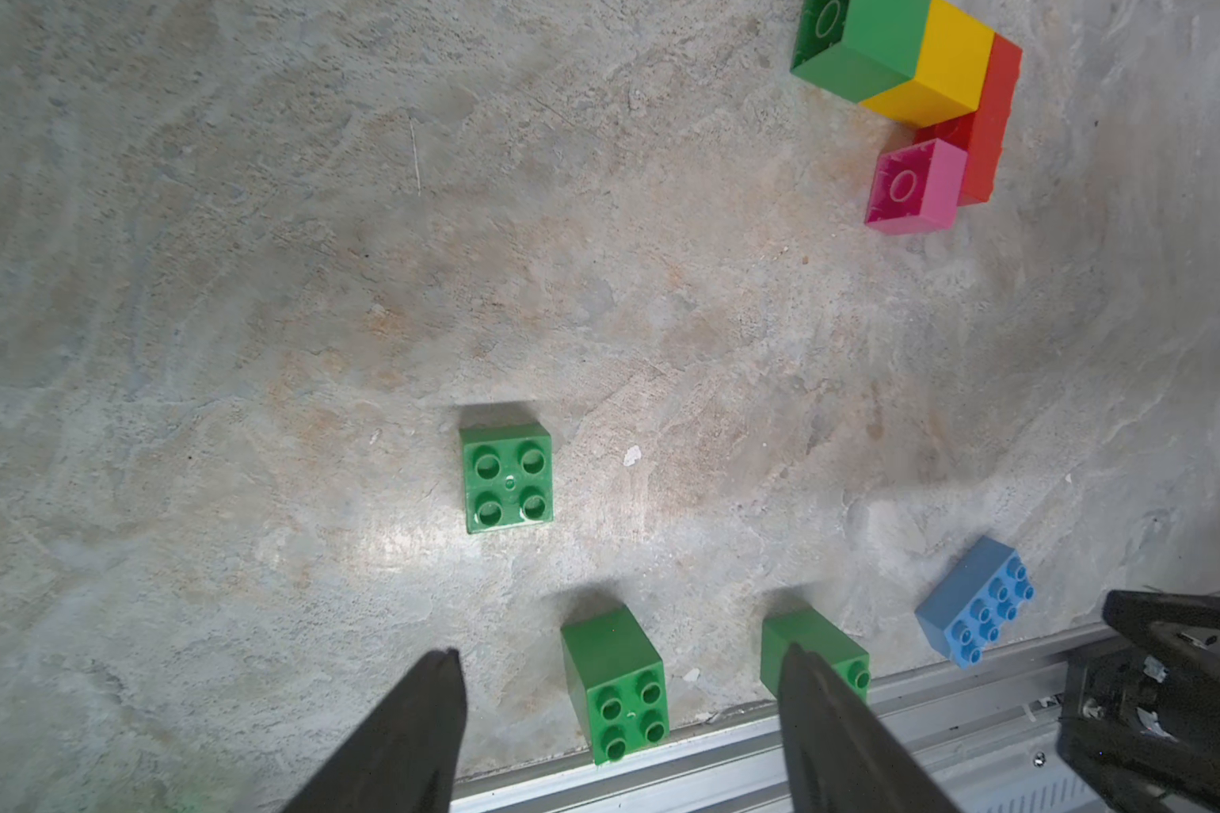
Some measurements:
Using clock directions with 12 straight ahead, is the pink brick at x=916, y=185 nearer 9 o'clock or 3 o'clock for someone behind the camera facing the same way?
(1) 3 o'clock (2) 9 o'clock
(1)
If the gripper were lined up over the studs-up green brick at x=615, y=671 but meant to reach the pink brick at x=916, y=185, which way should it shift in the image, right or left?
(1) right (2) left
(1)
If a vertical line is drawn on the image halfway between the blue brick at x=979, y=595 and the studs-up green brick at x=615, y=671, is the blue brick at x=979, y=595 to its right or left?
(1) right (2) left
(1)
